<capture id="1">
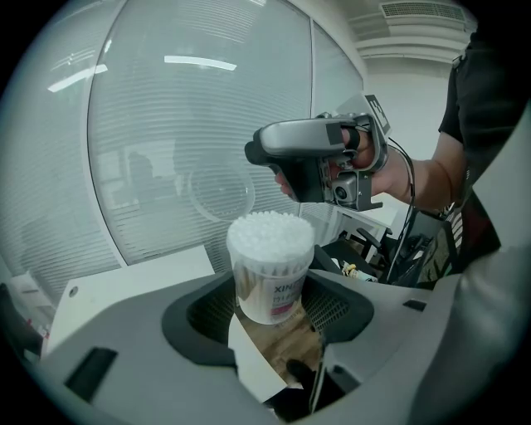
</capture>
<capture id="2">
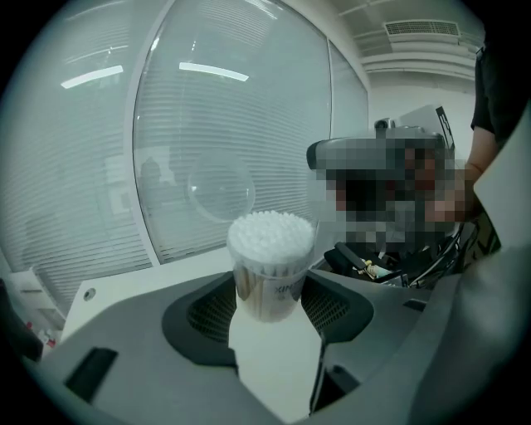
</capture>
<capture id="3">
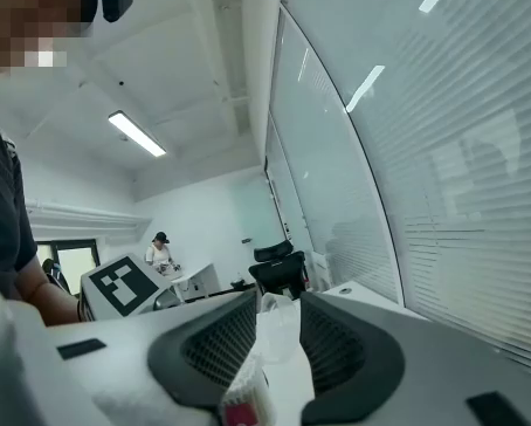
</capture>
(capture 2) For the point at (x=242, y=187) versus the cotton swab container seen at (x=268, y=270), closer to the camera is the cotton swab container seen at (x=268, y=270).
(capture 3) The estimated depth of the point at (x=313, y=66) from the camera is 25.4 inches.
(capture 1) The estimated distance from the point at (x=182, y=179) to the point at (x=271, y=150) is 18.5 inches.
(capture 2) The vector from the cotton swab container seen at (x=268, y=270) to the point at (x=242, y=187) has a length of 20.0 inches.
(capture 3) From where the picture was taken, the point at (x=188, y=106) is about 99.2 inches away.
